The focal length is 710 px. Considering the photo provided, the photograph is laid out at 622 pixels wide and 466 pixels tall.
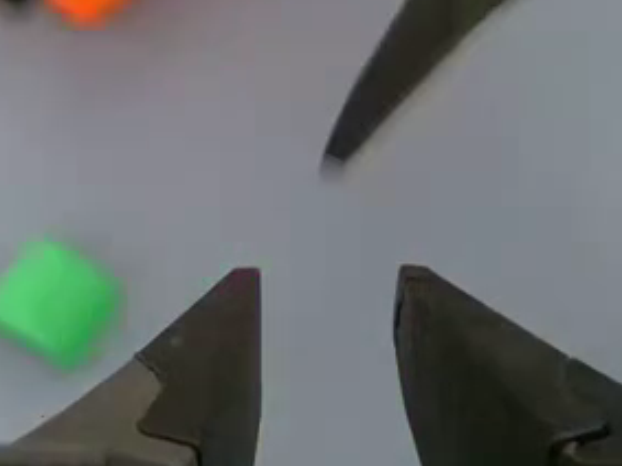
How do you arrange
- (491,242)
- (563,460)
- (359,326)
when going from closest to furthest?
(563,460) → (359,326) → (491,242)

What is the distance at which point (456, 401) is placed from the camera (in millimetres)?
82

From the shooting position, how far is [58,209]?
25.6cm

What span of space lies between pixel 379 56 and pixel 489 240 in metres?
0.15

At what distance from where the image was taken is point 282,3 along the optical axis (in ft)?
1.03

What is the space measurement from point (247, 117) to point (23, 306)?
114 millimetres

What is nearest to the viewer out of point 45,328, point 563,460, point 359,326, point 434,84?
point 563,460

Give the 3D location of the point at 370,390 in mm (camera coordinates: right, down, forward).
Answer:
(19, 52, 244)

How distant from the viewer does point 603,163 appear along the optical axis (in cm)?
29.9

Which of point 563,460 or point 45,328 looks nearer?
point 563,460

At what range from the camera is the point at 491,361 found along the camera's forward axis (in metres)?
0.08

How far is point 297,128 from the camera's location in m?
0.29

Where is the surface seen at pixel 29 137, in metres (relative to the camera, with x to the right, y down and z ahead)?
(-0.109, -0.037, 0.267)

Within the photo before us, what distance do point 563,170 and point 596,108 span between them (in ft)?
0.13

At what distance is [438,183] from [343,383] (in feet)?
0.29

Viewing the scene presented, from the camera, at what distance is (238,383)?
0.266ft

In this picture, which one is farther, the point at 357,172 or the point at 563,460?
the point at 357,172

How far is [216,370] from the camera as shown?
0.07 m

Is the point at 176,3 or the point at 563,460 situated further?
the point at 176,3

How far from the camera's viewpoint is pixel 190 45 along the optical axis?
297 millimetres

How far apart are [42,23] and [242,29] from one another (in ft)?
0.28

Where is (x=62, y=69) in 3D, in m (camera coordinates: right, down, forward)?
(-0.102, -0.067, 0.283)
